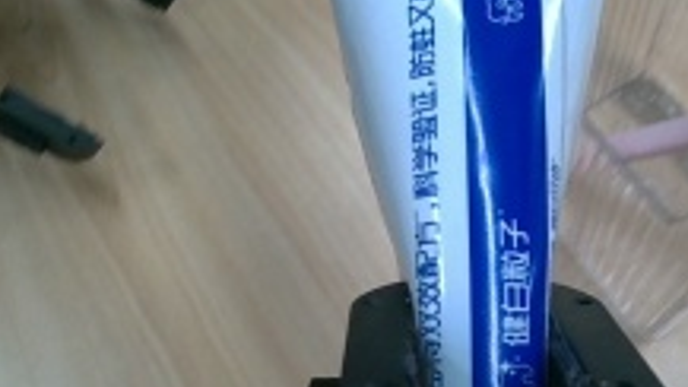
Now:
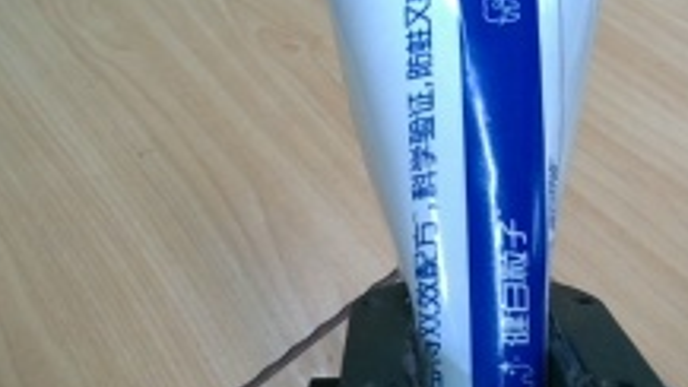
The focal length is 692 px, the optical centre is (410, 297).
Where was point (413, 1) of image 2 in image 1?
moved
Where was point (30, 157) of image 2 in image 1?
out of view
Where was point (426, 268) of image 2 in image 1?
moved
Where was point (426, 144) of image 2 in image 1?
moved
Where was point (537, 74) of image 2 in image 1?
moved
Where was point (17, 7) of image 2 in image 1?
out of view
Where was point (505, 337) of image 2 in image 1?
moved
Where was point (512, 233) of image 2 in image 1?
moved
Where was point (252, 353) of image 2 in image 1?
out of view
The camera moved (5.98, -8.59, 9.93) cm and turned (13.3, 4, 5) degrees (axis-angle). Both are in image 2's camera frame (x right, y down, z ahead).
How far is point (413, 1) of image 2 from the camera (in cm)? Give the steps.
In image 1: it moved, so can't triangulate
Depth by eye ≈ 7.6 cm
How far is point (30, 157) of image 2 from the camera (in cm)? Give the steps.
In image 1: out of view, so can't triangulate
Depth by eye ≈ 31.0 cm
